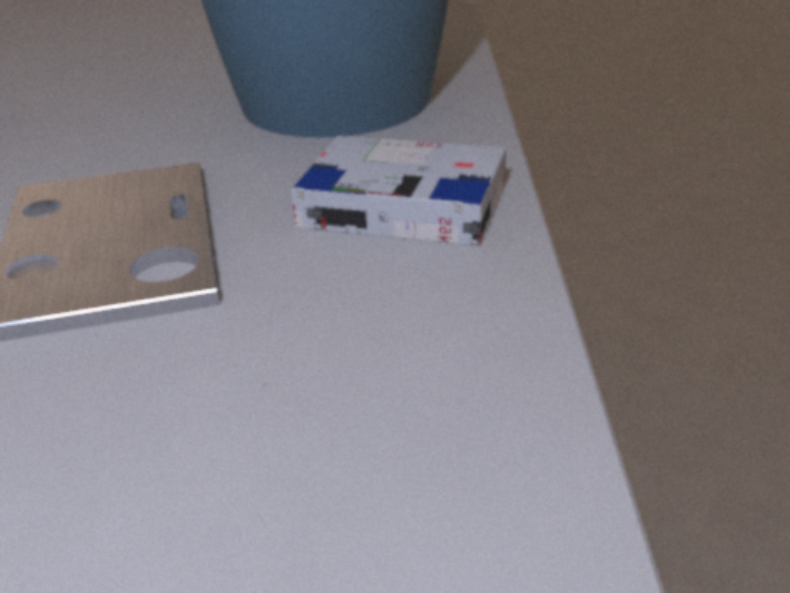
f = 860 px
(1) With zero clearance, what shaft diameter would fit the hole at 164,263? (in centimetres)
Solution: about 3.5 centimetres
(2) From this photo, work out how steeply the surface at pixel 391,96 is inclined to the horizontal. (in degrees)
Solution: about 77 deg
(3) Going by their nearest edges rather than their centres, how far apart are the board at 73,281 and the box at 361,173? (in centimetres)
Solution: about 4.8 centimetres
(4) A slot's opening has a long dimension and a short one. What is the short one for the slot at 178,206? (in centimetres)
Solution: about 1.0 centimetres
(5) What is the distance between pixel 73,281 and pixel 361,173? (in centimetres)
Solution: about 16.6 centimetres
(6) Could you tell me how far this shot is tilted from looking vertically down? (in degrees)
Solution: about 57 deg
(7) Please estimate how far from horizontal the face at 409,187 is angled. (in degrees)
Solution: about 0 deg
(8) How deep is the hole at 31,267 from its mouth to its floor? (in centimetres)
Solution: about 0.3 centimetres
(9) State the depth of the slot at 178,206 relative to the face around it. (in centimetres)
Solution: about 0.8 centimetres
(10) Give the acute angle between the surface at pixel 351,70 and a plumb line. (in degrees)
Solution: about 11 deg
